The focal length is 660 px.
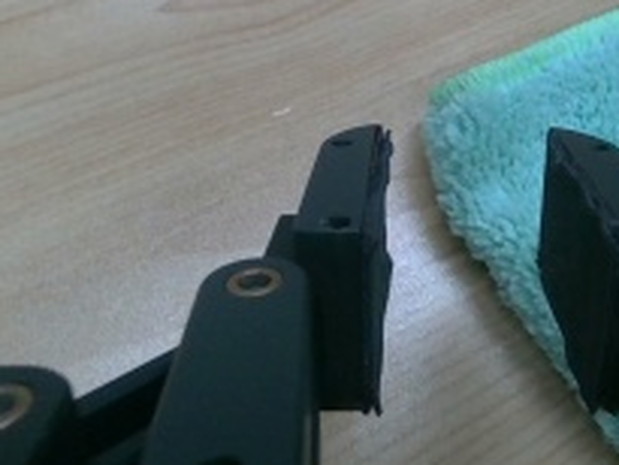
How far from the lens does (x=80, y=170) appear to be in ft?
0.458

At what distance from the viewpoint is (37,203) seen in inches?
5.37

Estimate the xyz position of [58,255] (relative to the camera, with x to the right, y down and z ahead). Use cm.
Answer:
(-4.6, 0.4, 13.3)

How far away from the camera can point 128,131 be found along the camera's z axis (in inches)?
5.65

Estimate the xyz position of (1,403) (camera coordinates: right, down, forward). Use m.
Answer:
(-0.026, 0.015, 0.063)

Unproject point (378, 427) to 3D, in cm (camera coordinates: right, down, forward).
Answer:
(1.3, 3.5, 12.1)

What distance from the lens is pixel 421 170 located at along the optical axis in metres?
0.138

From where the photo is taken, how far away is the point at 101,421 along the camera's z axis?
0.069 meters

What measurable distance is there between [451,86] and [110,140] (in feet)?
0.237

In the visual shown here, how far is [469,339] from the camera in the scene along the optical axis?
12.8 centimetres

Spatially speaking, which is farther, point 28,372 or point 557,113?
point 557,113

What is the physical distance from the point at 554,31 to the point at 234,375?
0.446ft

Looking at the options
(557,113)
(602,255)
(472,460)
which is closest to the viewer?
(602,255)

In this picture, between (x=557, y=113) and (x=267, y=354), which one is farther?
(x=557, y=113)

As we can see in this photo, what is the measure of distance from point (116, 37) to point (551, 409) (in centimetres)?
12.2

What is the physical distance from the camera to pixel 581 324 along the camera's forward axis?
0.083m

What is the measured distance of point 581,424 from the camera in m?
0.122

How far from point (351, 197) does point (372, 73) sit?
78mm

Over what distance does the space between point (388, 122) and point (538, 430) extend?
7.2 centimetres

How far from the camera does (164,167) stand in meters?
0.140

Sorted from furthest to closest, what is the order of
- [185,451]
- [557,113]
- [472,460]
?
[557,113]
[472,460]
[185,451]

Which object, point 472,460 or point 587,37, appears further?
point 587,37

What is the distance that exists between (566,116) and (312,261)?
0.091 meters
